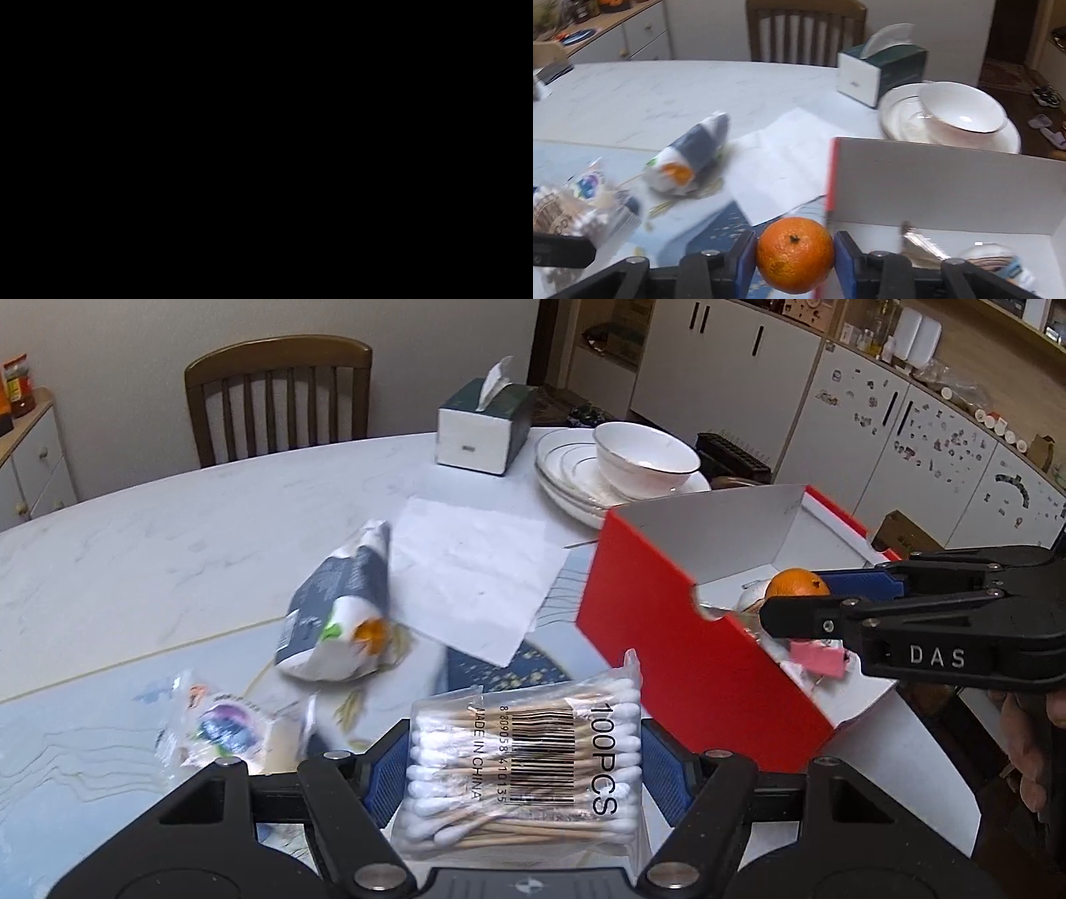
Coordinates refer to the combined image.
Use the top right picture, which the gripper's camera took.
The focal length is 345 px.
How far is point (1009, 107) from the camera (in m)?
2.058
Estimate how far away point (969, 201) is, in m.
0.315
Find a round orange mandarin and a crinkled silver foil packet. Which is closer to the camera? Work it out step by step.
Round orange mandarin: pixel (795, 261), depth ≈ 12.5 cm
Crinkled silver foil packet: pixel (919, 247), depth ≈ 29.4 cm
Compare the depths: 12.5 < 29.4
Answer: round orange mandarin
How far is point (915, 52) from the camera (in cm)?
54.7
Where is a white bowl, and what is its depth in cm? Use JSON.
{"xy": [964, 116], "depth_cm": 41.1}
